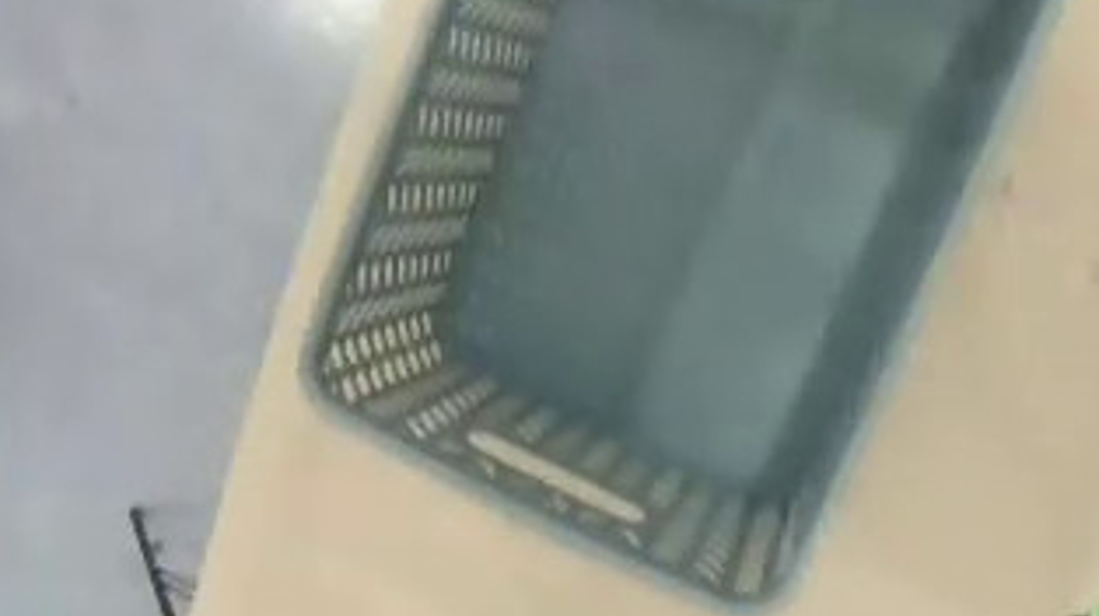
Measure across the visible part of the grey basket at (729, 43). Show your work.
True size ≈ 24.3 cm
Edges: (427, 42), (929, 264)
Size in pixels = √((929 - 427)² + (264 - 42)²) = 549 px
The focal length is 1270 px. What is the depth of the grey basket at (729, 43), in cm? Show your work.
Depth = focal length × true size / size in pixels = 1270 × 24.3 / 549 = 56.2 cm
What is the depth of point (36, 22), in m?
1.641
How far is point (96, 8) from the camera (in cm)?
162.1
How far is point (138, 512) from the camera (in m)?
1.674
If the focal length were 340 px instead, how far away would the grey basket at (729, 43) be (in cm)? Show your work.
Depth = focal length × true size / size in pixels = 340 × 24.3 / 549 = 15.0 cm
